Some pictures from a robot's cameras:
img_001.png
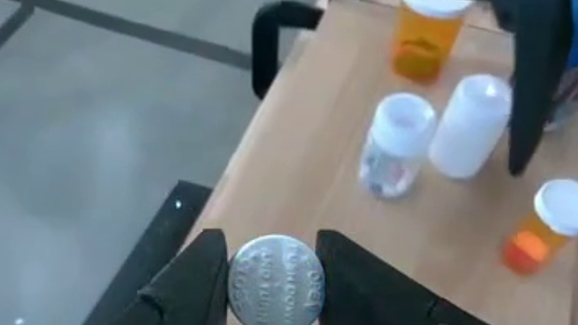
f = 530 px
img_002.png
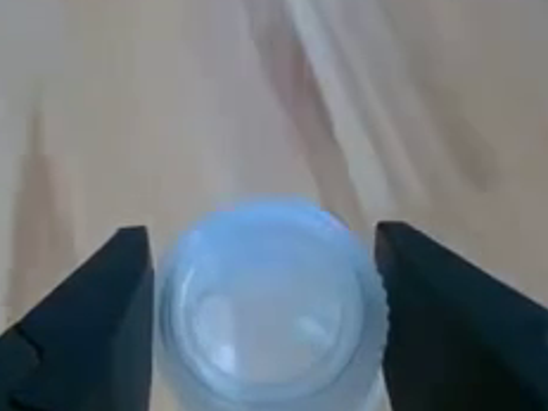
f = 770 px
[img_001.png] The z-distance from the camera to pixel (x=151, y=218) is 1447 millimeters.
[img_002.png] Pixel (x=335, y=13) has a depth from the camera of 265 millimeters.
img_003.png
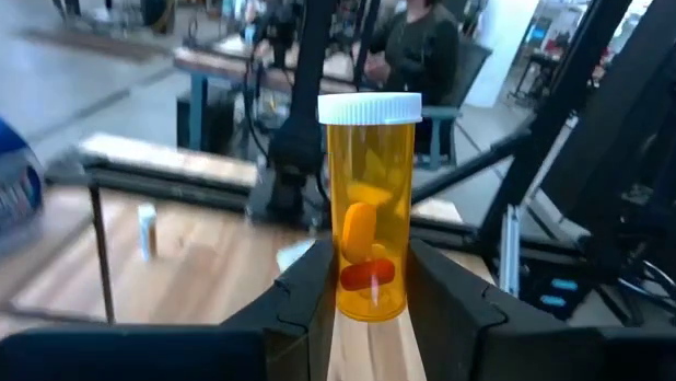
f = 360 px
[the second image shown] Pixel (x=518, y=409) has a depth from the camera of 69 millimeters.
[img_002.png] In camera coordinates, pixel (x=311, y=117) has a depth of 248 millimeters.
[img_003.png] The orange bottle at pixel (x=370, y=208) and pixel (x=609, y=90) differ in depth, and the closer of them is the orange bottle at pixel (x=370, y=208).
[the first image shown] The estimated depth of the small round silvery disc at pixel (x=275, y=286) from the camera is 97 millimeters.
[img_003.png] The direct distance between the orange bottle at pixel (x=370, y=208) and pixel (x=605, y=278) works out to 781 millimeters.
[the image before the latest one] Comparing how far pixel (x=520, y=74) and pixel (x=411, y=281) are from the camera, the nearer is pixel (x=411, y=281).
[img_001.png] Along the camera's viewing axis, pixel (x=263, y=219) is 318 millimeters out.
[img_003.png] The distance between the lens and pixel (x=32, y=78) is 2990 millimeters.
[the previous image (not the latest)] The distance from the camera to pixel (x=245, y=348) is 101 millimeters.
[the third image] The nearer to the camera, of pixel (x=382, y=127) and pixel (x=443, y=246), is pixel (x=382, y=127).
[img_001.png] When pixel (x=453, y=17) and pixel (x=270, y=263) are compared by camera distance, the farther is pixel (x=453, y=17).
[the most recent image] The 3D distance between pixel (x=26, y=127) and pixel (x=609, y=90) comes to 4158 millimeters.
